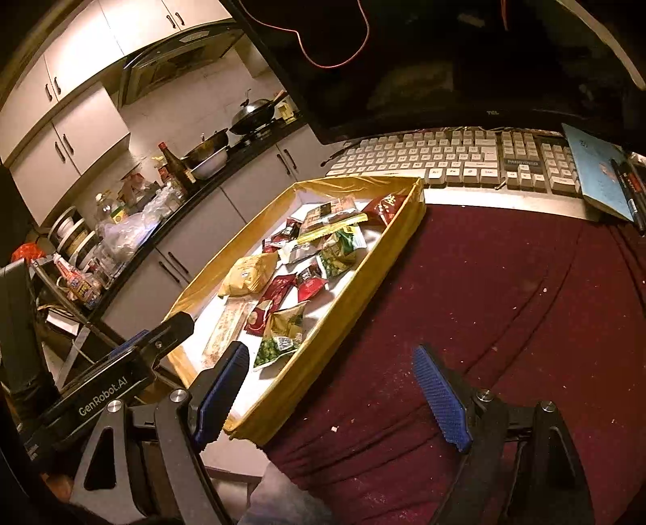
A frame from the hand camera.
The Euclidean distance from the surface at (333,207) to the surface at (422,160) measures 151 mm.
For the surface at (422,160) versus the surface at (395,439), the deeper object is the surface at (422,160).
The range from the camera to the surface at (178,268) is 889 mm.
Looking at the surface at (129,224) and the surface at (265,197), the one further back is the surface at (265,197).
